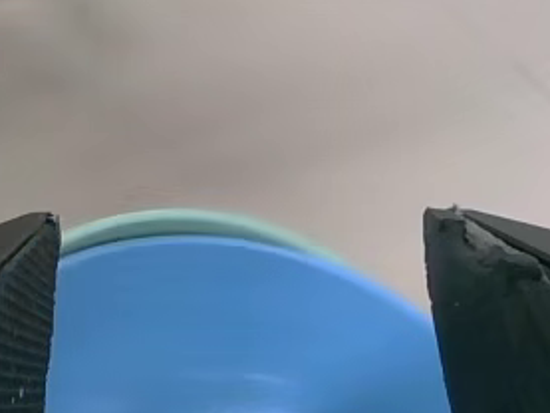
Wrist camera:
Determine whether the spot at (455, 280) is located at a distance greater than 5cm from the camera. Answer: Yes.
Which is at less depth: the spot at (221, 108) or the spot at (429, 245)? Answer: The spot at (429, 245).
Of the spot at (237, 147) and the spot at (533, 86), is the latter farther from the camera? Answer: Yes.
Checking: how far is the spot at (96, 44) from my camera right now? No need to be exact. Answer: About 36cm.
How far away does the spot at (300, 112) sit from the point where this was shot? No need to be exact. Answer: About 36cm.
